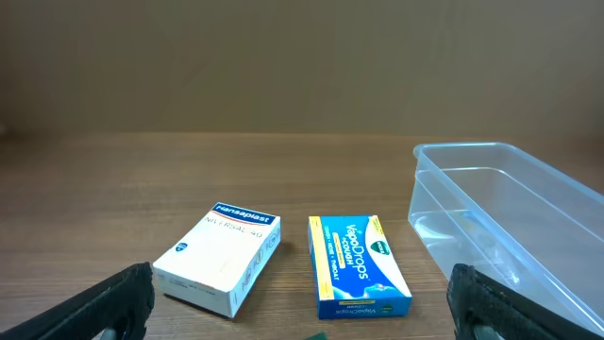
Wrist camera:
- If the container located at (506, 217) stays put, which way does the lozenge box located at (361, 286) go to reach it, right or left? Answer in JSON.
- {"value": "right"}
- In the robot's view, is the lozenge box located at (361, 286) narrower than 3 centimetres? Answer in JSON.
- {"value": false}
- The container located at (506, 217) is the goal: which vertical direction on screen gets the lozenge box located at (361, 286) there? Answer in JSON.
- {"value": "up"}
